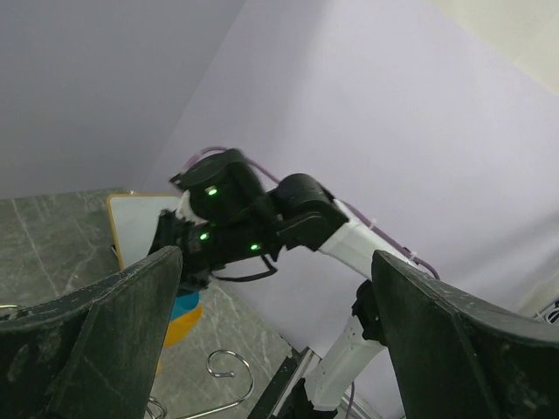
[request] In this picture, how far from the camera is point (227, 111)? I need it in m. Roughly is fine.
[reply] 0.95 metres
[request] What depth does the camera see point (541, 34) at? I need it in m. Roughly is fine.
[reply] 0.71 metres
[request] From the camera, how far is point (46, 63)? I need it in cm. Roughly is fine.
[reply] 62 centimetres
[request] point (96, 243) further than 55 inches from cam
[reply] no
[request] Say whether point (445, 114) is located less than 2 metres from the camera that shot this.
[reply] yes
